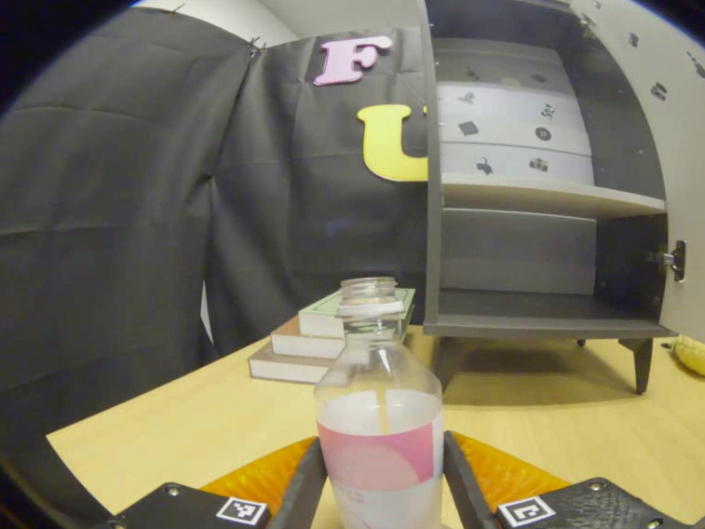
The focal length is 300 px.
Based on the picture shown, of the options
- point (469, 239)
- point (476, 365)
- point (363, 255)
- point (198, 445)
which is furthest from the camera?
point (363, 255)

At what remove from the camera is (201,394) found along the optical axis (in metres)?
0.41

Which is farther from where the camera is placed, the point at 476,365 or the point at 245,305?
the point at 245,305

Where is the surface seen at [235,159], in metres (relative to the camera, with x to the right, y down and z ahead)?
(-0.422, -0.428, 0.949)

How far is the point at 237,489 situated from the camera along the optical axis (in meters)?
0.08

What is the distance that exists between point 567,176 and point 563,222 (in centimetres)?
14.5

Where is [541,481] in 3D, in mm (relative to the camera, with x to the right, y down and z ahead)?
(69, 91, 65)

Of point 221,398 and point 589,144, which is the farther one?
point 589,144

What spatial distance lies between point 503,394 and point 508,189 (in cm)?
36.2

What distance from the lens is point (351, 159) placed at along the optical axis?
2.895 feet

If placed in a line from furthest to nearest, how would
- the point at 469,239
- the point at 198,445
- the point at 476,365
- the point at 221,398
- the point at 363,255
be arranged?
the point at 363,255, the point at 469,239, the point at 476,365, the point at 221,398, the point at 198,445

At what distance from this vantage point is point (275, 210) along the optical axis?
945mm

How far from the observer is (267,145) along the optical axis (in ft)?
3.06

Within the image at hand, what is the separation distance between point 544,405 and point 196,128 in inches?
50.88

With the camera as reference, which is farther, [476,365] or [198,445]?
[476,365]

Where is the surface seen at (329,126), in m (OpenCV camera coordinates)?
(-0.089, -0.531, 0.910)

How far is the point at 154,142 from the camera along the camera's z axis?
0.73 m

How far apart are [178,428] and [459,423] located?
0.39 metres

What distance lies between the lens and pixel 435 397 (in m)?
0.11

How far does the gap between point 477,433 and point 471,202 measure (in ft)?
1.47

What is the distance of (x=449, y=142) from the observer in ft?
2.15

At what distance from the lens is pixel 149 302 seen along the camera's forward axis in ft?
2.40

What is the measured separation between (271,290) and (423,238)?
20.64 inches
